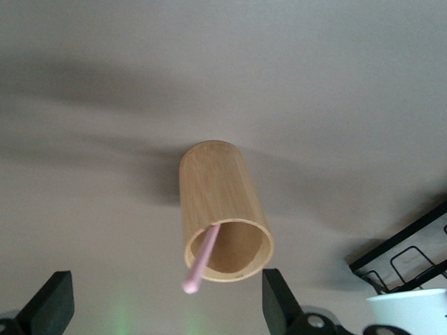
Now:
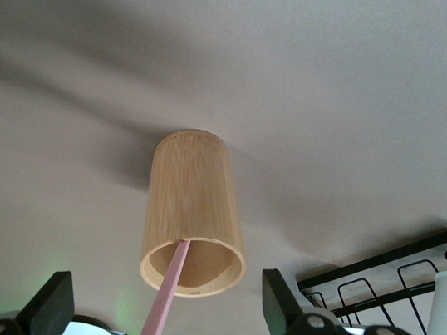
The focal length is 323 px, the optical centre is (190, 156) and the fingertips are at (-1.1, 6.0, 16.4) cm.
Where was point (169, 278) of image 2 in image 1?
[204, 251]
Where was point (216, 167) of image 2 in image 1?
[230, 165]
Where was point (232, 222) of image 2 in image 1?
[251, 203]
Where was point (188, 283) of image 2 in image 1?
[231, 270]
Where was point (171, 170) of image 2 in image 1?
[193, 177]
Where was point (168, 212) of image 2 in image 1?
[196, 208]
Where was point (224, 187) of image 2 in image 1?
[240, 179]
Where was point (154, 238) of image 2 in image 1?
[190, 230]
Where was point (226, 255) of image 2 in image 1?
[255, 235]
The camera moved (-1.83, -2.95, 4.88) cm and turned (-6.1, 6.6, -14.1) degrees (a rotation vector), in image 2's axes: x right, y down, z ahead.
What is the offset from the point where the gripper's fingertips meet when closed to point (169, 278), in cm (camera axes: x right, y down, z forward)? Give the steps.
Match in image 1: (204, 251)
Lens distortion: small
Corrected for the turn = (204, 251) rotated by (6.1, -6.6, 14.1) degrees = (148, 211)
Disparity in y = 211 - 278 = -67 px
Pixels from centre = 211 - 156 = 55 px
Depth = (focal length * move down - pixels from centre * move ahead) / disparity = (323 * (-2.95) - 55 * 4.88) / (-67) = (-952.85 - 268.4) / (-67) = -1221.25 / (-67) = 18.2 cm
Right of the camera = (x - centre x) * depth / focal length = (169 - 190) * 18.2 / 323 = -1.2 cm
Down from the camera = (y - centre y) * depth / focal length = (278 - 156) * 18.2 / 323 = 6.9 cm
From the fingertips = (right, down, depth) - fingertips = (-1.2, 6.9, 18.2) - (-1.1, 6.0, 16.4) = (-0.1, 0.9, 1.8) cm
Between the fingers? no
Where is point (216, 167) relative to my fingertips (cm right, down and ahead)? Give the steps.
Match in image 1: (230, 165)
Lens distortion: small
Corrected for the turn = (230, 165) rotated by (6.1, -6.6, 14.1) degrees = (194, 136)
Disparity in y = 136 - 167 = -31 px
Pixels from centre = 136 - 156 = -20 px
Depth = (focal length * move down - pixels from centre * move ahead) / disparity = (323 * (-2.95) - (-20) * 4.88) / (-31) = (-952.85 - (-97.6)) / (-31) = -855.25 / (-31) = 27.6 cm
Right of the camera = (x - centre x) * depth / focal length = (216 - 190) * 27.6 / 323 = 2.2 cm
Down from the camera = (y - centre y) * depth / focal length = (167 - 156) * 27.6 / 323 = 0.9 cm
From the fingertips = (right, down, depth) - fingertips = (2.2, 0.9, 27.6) - (-1.1, 6.0, 16.4) = (3.3, -5.1, 11.2) cm
Between the fingers? no
